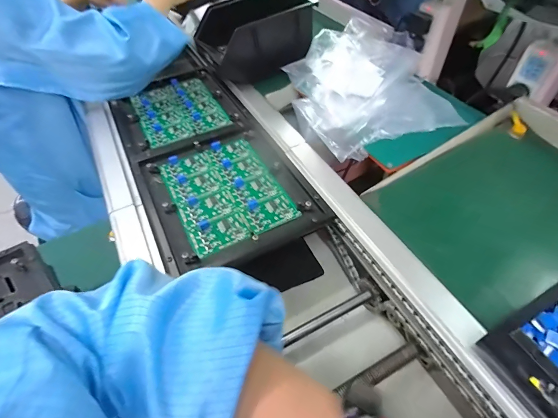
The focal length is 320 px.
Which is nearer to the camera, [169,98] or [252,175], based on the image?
[252,175]

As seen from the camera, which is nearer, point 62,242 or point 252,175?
point 252,175

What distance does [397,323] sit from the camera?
41.3 centimetres

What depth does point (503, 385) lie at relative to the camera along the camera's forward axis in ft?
0.993

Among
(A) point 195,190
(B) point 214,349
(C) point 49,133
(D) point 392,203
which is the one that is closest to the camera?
(B) point 214,349

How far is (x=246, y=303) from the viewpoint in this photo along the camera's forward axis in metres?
0.198

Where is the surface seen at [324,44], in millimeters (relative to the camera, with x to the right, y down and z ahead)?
(95, -342, 663)

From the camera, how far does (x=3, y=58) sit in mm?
554

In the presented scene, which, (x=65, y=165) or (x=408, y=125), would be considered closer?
(x=408, y=125)

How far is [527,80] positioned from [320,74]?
0.356 m

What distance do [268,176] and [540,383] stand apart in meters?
0.396

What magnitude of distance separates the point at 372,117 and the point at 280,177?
0.595 ft

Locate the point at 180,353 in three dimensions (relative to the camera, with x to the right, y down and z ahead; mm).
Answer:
(-59, 87, 192)

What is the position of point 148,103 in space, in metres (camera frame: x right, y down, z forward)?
(-0.278, -0.223, 0.678)

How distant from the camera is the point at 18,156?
65.8 centimetres

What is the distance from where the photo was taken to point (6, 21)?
52.1 centimetres

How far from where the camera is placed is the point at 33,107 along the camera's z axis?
0.629m

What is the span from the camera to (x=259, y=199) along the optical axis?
1.587 ft

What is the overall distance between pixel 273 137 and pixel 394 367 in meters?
0.398

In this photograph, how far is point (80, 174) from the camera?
733 mm

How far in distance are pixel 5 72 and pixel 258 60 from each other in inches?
18.25

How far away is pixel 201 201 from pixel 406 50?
1.634ft

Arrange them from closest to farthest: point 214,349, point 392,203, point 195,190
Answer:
point 214,349
point 392,203
point 195,190
